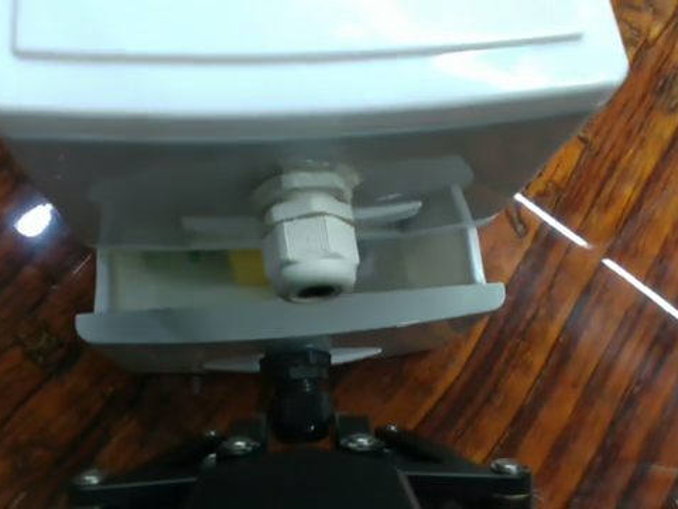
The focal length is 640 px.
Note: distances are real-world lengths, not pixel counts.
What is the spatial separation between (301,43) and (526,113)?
61 millimetres

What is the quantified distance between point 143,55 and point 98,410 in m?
0.215

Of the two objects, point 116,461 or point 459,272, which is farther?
point 116,461

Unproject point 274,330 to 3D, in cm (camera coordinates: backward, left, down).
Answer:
(-19.8, 2.0, 2.4)

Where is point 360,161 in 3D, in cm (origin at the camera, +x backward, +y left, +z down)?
(-18.1, -0.6, -2.6)

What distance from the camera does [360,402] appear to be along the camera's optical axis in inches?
12.84

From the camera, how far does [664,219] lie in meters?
0.377

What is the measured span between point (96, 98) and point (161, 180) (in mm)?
36

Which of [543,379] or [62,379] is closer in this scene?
[62,379]

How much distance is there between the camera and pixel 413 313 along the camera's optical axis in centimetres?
20.9

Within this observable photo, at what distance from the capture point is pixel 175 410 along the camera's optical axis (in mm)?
315

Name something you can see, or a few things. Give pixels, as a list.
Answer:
- small yellow block (246, 269)

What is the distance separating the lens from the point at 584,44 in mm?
168

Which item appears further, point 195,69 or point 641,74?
point 641,74

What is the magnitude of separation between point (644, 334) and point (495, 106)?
24.3 centimetres

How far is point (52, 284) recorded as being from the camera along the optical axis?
327mm

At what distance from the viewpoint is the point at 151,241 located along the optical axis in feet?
0.761

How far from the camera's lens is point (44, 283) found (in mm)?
326
